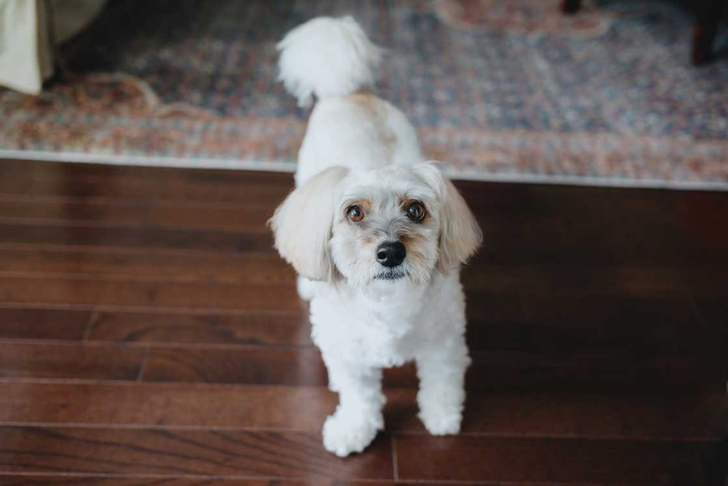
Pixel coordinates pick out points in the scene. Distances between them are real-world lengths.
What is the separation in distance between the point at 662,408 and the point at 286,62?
57.0 inches

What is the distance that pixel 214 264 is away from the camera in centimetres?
196

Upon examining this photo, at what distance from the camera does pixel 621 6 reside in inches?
154

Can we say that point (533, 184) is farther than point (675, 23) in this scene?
No

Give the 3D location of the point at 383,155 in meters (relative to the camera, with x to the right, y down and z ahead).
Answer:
(0.05, -0.22, 1.52)

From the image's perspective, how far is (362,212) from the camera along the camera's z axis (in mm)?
1182

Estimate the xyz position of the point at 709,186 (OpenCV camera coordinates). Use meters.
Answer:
(1.38, -0.23, 2.38)

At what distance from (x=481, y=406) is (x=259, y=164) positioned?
1.35m

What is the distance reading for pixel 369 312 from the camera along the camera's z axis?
126 cm

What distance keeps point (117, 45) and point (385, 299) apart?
2.67 metres

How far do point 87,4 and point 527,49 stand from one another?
2.43 m

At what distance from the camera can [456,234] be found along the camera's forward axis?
3.94ft

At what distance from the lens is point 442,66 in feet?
10.4

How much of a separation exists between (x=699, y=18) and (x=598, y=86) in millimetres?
698

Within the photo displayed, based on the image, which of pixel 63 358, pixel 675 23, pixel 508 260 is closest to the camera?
pixel 63 358

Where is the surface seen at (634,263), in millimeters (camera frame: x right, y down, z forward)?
(924, 70, 2031)

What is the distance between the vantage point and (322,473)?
55.6 inches

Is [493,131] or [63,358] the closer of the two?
[63,358]

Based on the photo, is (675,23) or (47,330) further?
(675,23)

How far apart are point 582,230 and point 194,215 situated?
4.64ft

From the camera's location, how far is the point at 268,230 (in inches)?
82.9

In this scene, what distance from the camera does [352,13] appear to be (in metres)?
3.73

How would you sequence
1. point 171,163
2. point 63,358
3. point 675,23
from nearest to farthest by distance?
point 63,358 < point 171,163 < point 675,23
